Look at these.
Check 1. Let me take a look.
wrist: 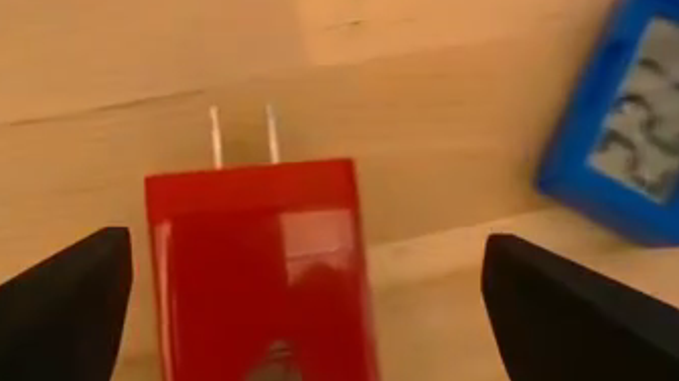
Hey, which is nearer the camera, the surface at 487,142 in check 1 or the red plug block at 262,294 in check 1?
The red plug block at 262,294 in check 1.

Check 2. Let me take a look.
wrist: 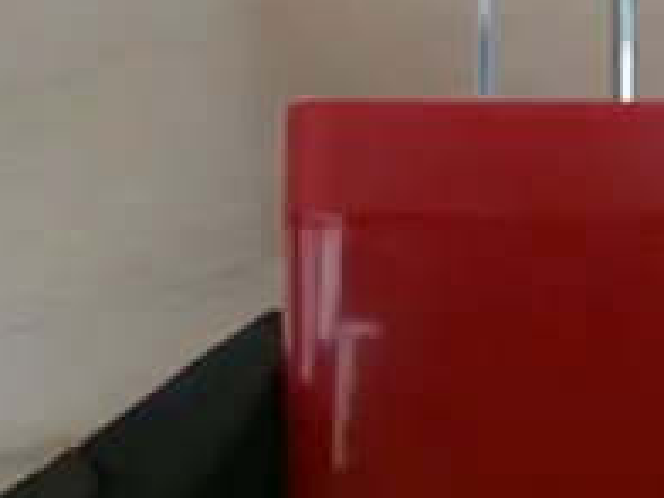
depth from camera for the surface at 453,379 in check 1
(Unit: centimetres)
16.5 centimeters.

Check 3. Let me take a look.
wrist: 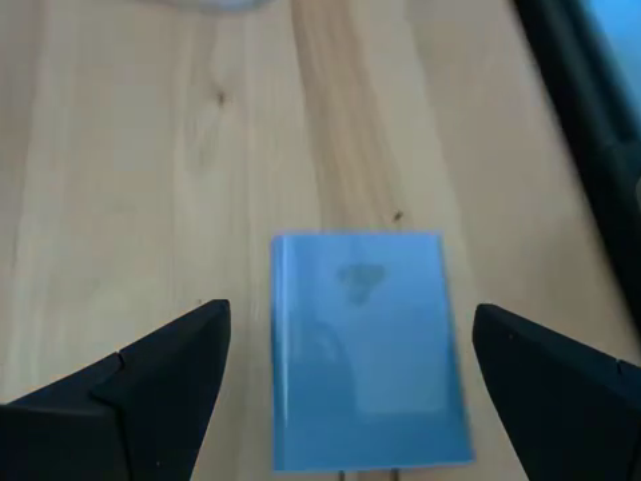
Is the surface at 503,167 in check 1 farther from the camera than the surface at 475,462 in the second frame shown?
Yes.

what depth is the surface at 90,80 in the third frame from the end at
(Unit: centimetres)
15.5 centimeters.

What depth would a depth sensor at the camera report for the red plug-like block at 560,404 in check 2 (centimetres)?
8.5 centimeters.

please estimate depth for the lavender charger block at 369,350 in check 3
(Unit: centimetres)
10.2 centimeters.

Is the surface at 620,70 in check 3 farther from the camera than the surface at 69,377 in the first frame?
Yes.

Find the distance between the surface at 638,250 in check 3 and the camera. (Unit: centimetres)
14.0 centimeters.

